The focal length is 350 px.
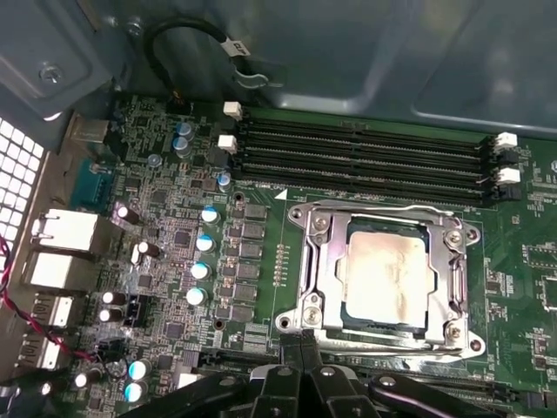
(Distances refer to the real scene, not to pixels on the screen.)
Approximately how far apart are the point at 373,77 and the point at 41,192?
16.6cm

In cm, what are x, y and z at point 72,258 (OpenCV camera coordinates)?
(-8.9, 2.0, 15.0)

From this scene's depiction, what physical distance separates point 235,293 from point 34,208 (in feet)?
0.317

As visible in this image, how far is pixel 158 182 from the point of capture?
0.189m

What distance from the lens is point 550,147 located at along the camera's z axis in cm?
19.9

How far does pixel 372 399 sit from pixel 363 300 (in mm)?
63

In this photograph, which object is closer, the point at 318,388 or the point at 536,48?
the point at 318,388

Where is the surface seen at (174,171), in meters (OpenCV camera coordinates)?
(-0.056, -0.023, 0.191)

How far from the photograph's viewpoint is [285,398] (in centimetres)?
9.2

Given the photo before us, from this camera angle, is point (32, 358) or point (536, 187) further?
point (536, 187)

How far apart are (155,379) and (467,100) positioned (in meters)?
0.209

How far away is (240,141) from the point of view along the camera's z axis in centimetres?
18.2

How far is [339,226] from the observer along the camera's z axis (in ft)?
0.580

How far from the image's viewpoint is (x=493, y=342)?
0.555 feet

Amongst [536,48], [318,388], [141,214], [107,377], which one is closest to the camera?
[318,388]

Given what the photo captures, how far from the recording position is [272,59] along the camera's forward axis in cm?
17.0

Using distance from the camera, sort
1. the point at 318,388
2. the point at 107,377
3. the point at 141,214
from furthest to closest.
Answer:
1. the point at 141,214
2. the point at 107,377
3. the point at 318,388

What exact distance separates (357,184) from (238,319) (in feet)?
0.304

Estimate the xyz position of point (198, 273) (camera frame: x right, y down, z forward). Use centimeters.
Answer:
(-3.8, 2.9, 16.8)

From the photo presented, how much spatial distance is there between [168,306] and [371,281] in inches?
3.97

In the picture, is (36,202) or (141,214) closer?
(36,202)

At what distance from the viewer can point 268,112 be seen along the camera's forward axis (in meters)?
0.201

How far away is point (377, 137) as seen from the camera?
0.193 m
